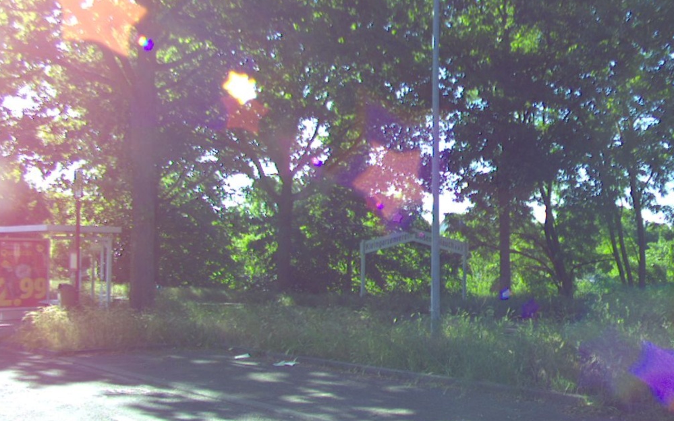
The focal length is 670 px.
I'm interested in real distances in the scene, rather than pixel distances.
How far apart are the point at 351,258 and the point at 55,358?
18212 millimetres

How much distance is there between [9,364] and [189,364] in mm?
3228

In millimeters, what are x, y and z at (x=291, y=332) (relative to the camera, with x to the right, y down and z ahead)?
(-774, 2113, 12200)

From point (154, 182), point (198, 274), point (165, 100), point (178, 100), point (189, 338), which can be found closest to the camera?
point (189, 338)

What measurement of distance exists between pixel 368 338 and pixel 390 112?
3874 mm

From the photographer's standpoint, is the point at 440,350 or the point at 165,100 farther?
the point at 165,100

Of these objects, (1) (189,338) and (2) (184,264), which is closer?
(1) (189,338)

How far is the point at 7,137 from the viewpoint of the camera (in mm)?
24824

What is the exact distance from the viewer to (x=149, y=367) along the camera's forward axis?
1093cm

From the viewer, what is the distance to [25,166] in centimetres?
2906

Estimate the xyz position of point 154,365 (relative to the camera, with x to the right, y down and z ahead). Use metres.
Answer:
(-2.86, 2.41, 11.22)

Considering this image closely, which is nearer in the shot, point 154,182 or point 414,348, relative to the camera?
point 414,348

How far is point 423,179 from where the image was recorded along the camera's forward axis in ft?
52.4

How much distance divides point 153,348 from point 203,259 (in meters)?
21.0

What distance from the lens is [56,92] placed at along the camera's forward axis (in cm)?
2596

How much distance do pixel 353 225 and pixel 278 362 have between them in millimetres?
20986

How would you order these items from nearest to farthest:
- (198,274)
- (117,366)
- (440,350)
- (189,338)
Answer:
(440,350) → (117,366) → (189,338) → (198,274)

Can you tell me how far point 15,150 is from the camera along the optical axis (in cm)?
2499

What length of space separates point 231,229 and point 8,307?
17306 millimetres

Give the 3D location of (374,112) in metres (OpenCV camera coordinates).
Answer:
(0.67, -1.65, 11.81)

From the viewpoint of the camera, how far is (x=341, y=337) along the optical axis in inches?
441

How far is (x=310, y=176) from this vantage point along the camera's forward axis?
30.6 metres

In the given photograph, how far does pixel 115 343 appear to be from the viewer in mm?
12424
